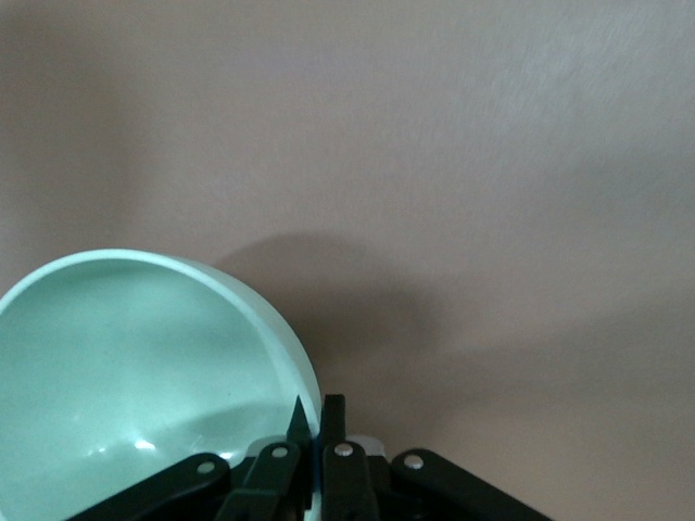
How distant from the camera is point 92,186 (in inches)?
8.33

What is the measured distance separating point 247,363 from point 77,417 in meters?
0.07

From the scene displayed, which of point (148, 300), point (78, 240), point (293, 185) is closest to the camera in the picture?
point (148, 300)

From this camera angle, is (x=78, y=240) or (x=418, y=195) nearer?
(x=418, y=195)

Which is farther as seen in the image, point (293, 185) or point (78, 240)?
point (78, 240)

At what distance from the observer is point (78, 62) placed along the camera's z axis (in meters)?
0.20

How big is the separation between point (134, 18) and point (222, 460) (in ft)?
0.66

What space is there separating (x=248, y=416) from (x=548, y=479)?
141mm

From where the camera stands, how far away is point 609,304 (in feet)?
0.58

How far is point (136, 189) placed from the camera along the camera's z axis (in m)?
0.21

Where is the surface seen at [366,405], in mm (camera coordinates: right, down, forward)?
(8, 70, 204)

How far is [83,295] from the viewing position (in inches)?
6.15

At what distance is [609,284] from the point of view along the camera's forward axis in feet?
0.58

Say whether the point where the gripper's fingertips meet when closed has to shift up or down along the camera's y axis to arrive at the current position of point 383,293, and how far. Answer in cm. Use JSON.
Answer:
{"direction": "up", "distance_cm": 4.5}

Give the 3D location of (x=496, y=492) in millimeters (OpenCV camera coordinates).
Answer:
(34, 54, 97)

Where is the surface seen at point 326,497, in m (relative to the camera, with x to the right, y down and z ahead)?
(-0.005, 0.051, 0.091)

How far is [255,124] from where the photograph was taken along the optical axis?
194 millimetres

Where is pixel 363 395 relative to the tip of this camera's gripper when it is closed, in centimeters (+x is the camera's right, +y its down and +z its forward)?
(1.7, 0.5, 3.9)

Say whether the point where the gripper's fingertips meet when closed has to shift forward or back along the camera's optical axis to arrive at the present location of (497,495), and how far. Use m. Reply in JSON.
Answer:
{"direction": "back", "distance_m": 0.067}

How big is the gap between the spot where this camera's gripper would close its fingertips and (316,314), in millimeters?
51

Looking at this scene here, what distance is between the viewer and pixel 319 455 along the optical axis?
13.2 cm

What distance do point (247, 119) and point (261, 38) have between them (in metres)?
0.04

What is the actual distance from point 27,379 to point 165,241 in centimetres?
8.1

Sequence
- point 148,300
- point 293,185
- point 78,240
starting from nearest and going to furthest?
point 148,300, point 293,185, point 78,240

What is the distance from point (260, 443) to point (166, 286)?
0.239 ft

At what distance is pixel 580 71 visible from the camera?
168 mm
